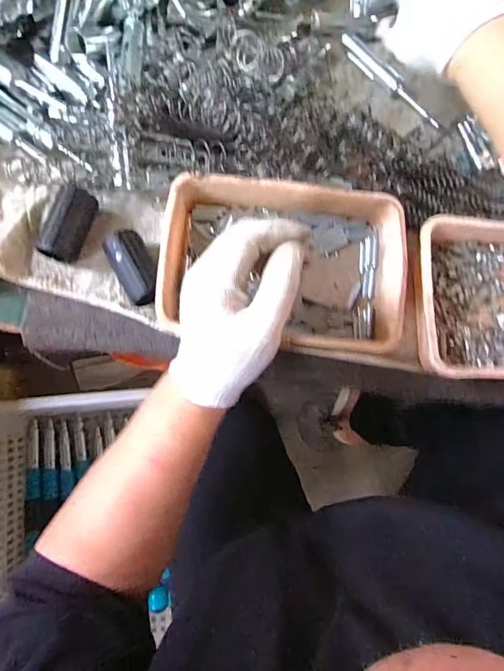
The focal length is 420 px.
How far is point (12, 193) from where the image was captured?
39.8cm

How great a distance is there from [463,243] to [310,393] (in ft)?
2.08

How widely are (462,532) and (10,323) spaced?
1.310ft

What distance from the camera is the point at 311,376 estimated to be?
3.237 feet

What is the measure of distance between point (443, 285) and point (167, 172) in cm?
27.6

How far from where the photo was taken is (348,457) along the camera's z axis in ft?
3.13

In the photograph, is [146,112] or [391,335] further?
[146,112]

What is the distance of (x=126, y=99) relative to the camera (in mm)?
384

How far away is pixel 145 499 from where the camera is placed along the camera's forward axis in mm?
297

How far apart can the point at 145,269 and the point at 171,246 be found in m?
0.03

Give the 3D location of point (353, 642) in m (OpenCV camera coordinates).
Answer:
(0.057, 0.173, 0.237)

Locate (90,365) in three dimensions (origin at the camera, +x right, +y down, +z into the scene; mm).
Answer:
(-369, 69, 962)

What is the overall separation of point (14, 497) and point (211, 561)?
2.403 feet

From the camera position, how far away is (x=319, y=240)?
1.297 ft

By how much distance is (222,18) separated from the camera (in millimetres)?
408

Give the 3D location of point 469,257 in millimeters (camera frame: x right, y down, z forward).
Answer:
(205, -73, 398)

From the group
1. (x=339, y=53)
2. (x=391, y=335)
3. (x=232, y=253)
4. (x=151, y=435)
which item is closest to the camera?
(x=232, y=253)

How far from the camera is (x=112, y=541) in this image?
0.29 m

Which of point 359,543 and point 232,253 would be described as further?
point 359,543

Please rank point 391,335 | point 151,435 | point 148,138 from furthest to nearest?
1. point 148,138
2. point 391,335
3. point 151,435

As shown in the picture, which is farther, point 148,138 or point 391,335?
point 148,138

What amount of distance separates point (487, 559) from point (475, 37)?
1.122ft

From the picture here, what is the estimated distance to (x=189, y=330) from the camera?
274 millimetres
